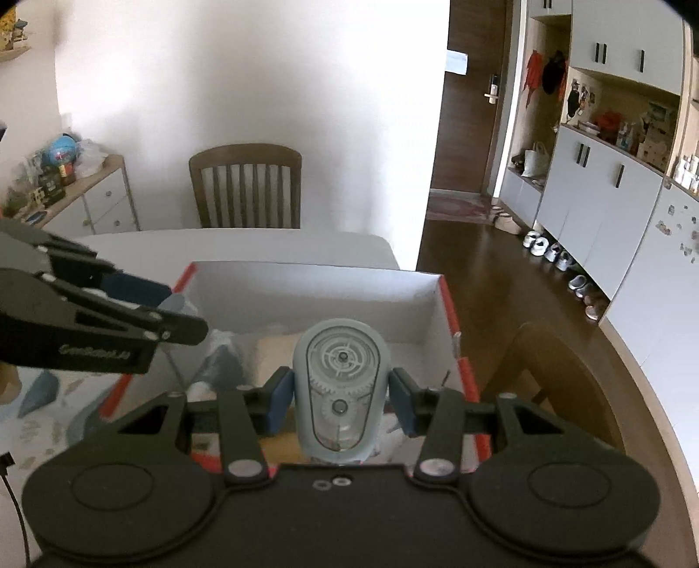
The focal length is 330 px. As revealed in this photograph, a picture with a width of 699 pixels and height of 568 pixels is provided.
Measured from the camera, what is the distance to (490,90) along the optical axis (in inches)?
89.02

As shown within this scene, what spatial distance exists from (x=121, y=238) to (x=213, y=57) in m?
0.787

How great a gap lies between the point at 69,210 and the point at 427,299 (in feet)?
3.758

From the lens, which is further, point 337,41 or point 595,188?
point 595,188

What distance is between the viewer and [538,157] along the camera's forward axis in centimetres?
220.2

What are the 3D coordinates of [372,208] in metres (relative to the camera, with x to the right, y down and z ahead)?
(0.123, -0.373, 1.321)

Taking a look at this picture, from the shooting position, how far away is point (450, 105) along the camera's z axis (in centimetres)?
237.8

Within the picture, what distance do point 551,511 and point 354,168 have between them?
4.228ft

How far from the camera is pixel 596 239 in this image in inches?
60.27

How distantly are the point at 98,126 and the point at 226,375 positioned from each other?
4.669ft

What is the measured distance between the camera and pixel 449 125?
2500 mm

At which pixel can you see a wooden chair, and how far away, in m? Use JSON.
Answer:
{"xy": [246, 186], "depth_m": 1.203}

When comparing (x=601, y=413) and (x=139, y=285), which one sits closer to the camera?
(x=139, y=285)

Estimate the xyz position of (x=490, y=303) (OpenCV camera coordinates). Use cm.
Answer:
(82.8, 2.8, 170.4)

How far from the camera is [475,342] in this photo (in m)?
1.464

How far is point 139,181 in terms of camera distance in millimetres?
1153

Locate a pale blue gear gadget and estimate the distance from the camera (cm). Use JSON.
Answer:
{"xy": [340, 385], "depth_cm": 14.0}

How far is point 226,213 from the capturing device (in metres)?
1.260

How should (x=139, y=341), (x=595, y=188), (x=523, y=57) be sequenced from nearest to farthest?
(x=139, y=341) → (x=595, y=188) → (x=523, y=57)
